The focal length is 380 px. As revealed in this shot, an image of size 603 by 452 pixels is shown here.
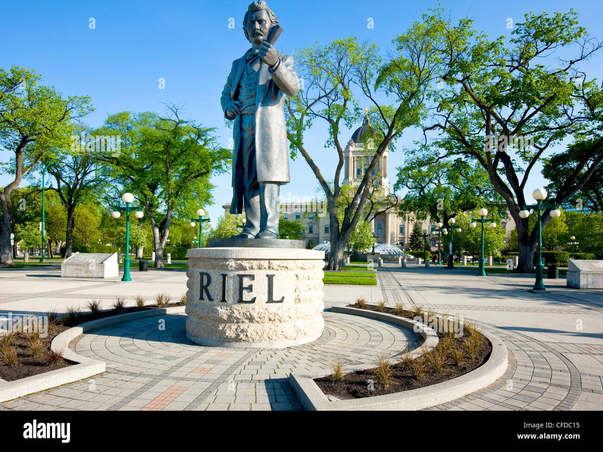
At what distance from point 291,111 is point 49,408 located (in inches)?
849

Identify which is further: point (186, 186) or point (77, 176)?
point (77, 176)

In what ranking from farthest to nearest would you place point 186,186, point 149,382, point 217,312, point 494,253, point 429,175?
1. point 494,253
2. point 429,175
3. point 186,186
4. point 217,312
5. point 149,382

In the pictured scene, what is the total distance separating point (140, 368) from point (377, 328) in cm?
423

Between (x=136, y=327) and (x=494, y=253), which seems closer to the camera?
(x=136, y=327)

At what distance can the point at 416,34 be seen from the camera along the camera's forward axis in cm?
2123

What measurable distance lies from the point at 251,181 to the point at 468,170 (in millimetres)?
25704

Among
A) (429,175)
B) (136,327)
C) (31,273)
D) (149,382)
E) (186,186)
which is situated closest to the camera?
(149,382)

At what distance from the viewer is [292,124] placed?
2342 cm

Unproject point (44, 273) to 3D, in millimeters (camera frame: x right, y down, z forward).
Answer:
(-13876, 2582, 20609)

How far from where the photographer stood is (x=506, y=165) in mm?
26391

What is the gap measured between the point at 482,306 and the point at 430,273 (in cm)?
1625

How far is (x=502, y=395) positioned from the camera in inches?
156

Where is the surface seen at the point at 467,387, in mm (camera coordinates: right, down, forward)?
(1715, 1665, 3934)

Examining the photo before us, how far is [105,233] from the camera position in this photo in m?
53.4

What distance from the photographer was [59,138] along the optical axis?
26.7 metres

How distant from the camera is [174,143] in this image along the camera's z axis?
26000mm

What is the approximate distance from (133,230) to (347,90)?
94.6 ft

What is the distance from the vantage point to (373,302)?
35.3 ft

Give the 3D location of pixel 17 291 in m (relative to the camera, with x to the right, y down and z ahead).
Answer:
(-9.28, 2.16, 12.48)

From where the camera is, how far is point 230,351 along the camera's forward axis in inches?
211

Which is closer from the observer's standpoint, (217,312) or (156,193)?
(217,312)

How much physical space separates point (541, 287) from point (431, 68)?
1349 centimetres
